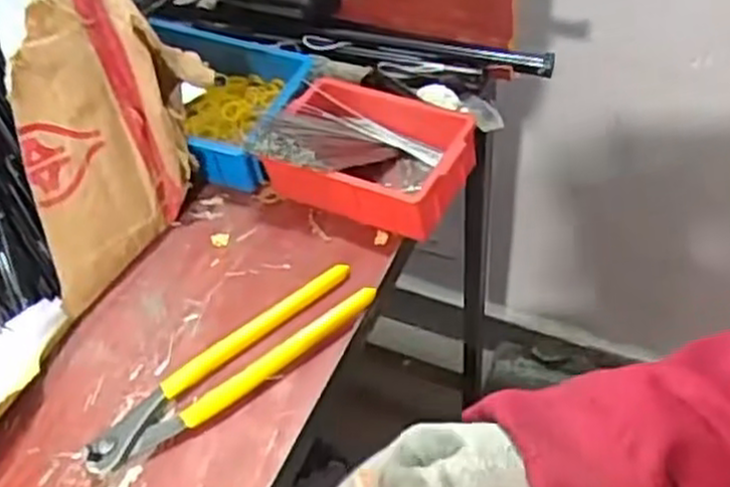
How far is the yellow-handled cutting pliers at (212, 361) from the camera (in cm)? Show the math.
Opposite edges: (87, 470), (337, 264)
Real size across the view ≈ 21.0 cm
Apparent size = √((337 - 87)² + (470 - 264)²) = 324 px
Focal length ≈ 770 px
Distance = focal length · real size / apparent size = 770 · 21.0 / 324 = 49.9 cm
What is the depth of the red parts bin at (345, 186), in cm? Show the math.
Opposite edges: (286, 108), (475, 166)
Real size across the view ≈ 15.2 cm
Apparent size = √((475 - 286)² + (166 - 108)²) = 198 px
Distance = focal length · real size / apparent size = 770 · 15.2 / 198 = 59.1 cm
